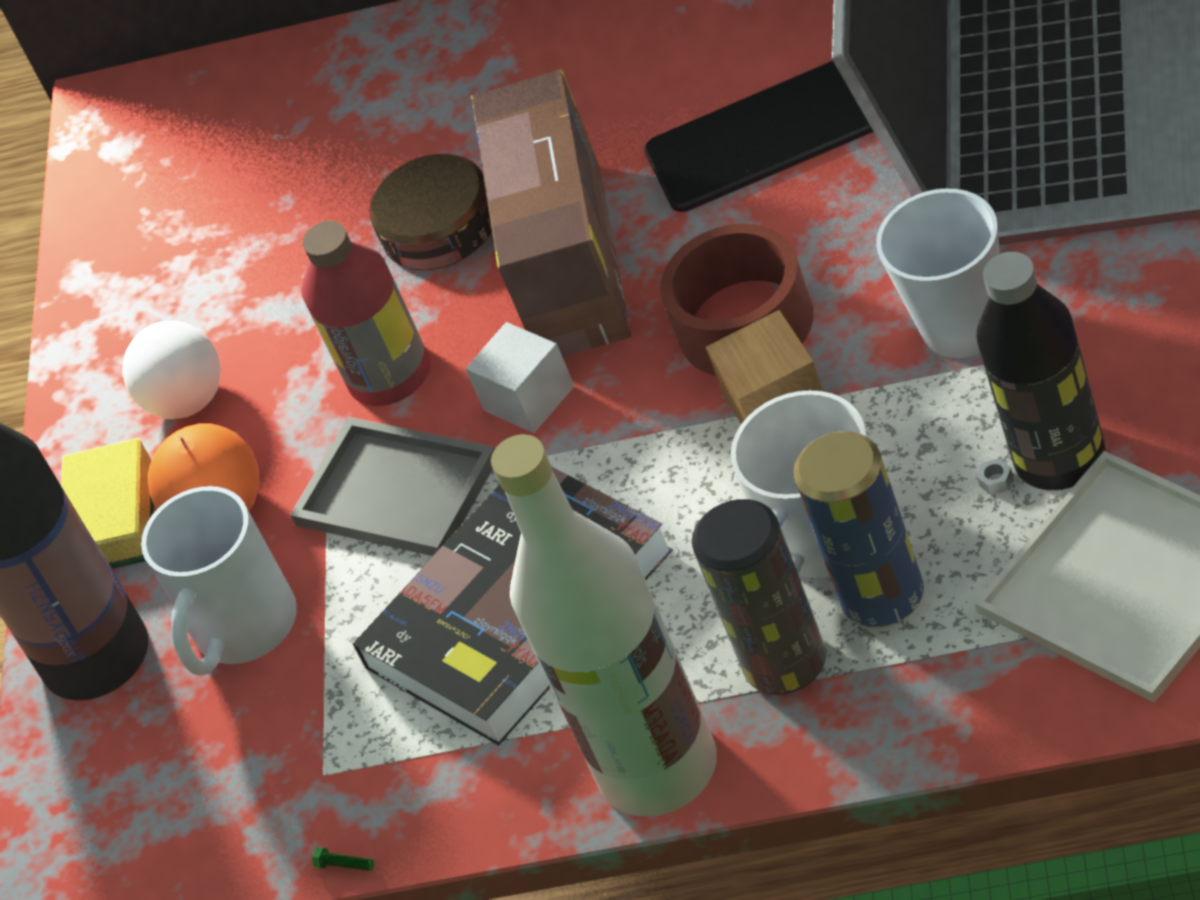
Query: what depth is the bottle seen at 1037,377 at
(in m)
Result: 2.24m.
Query: Does the gap between the lens and the bolt seen at 340,860 exceed 3m? Reply YES or NO.
Result: NO.
Query: What's the z-distance of the surface at 924,555 from the camera (m)?
Result: 2.31m.
Query: Estimate the camera's range to the cube seen at 762,365. (in m)
Result: 2.38m.
Query: What margin of depth does the surface at 612,886 have over the surface at 549,668 (m)?
Result: 0.91m.
